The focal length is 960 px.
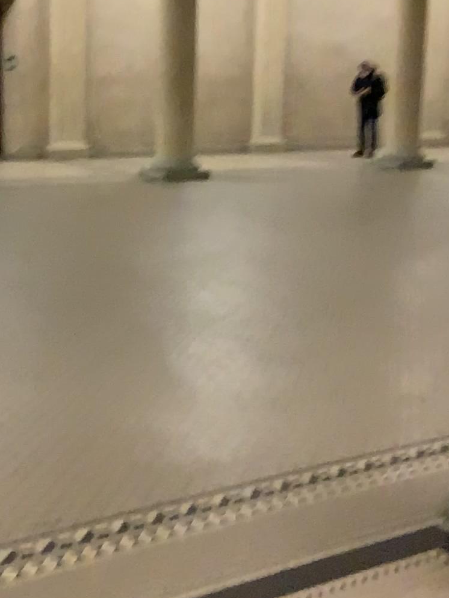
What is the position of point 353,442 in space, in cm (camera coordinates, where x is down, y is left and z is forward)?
(54, -48, 374)

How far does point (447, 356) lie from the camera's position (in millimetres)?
4718

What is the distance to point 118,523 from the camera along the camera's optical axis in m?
3.03

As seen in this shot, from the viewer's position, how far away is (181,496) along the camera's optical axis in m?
3.23

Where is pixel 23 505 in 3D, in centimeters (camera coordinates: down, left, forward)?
(66, 64, 312)

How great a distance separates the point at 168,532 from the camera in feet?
9.81

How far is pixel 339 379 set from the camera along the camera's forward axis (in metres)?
4.41

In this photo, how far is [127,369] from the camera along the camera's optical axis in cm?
445

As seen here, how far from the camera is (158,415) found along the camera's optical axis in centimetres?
393

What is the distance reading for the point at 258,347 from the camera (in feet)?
15.8

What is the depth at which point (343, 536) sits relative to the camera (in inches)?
119
